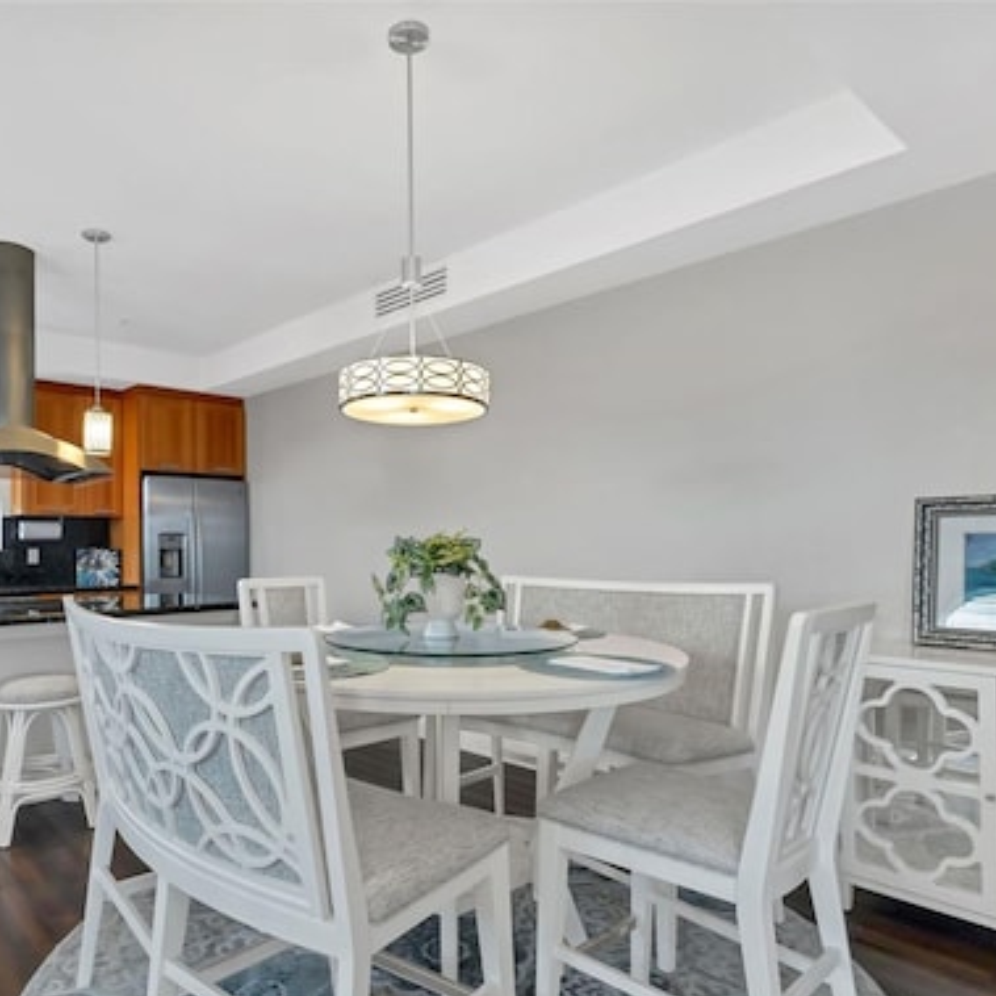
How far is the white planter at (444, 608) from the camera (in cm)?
205.1
